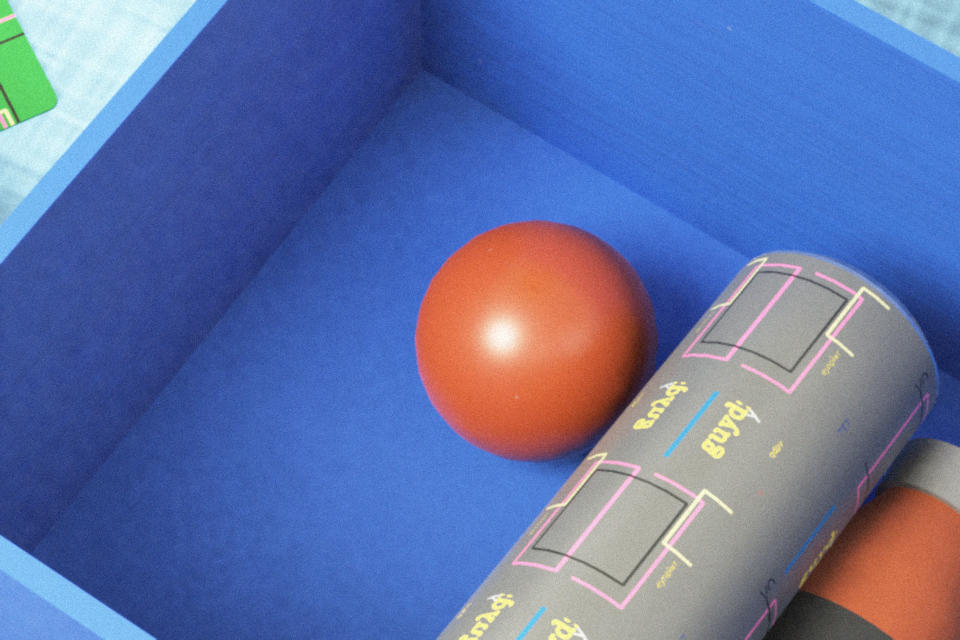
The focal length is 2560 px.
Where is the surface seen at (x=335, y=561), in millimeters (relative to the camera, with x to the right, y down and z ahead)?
(-34, 57, 605)

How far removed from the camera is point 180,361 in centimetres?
62.4

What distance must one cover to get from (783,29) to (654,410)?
0.286 ft

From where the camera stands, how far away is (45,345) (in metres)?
0.548

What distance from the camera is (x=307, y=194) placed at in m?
0.640

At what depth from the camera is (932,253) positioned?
0.587m

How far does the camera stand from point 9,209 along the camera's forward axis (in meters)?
0.650

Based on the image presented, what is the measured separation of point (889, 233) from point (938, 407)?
5.5 cm

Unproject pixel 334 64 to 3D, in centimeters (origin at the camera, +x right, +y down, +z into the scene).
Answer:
(-3.5, -6.1, 60.9)

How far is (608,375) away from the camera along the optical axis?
0.577 metres

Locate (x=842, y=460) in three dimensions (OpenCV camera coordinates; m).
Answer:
(0.077, 0.030, 0.542)

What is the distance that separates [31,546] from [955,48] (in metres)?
0.272

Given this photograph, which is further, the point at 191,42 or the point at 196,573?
the point at 196,573

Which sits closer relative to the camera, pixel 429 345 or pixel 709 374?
pixel 709 374

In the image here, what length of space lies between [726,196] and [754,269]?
0.057 metres

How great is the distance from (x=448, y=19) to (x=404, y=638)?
155mm

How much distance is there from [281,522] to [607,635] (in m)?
0.128

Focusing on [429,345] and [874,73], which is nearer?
[874,73]

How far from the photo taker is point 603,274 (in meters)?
0.581

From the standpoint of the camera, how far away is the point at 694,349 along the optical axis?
554 mm

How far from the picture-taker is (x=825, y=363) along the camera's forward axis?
545 millimetres
